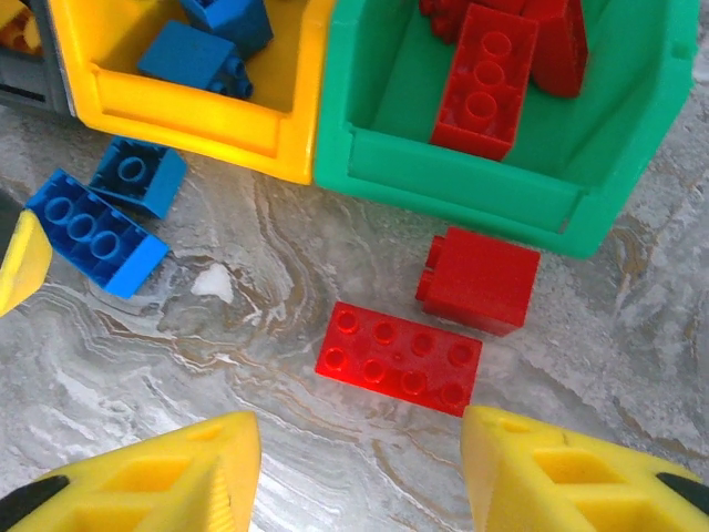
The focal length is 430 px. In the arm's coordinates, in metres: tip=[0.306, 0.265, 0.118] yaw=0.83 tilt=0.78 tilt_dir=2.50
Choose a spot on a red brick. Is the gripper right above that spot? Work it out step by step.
Red brick: pixel (398, 357)
Going straight down, the gripper lands at: (382, 423)
Gap right in the image ≈ 0.008 m
Gap up in the image ≈ 0.025 m
Image right, in the arm's axes = (cos(yaw), sin(yaw)) = (cos(0.83), sin(0.83)) = (0.675, 0.738)
Image up, in the arm's axes = (-sin(yaw), cos(yaw)) = (-0.738, 0.675)
Move = gap right × image right + gap up × image up = 0.008 × (0.675, 0.738) + 0.025 × (-0.738, 0.675) = (-0.013, 0.023) m
New position = tip + move = (0.306, 0.265) + (-0.013, 0.023) = (0.293, 0.288) m
Length of the move = √((-0.013)² + 0.023²) = 0.026 m
Lined up (within 0.02 m)? 0.026 ≥ 0.02, so no
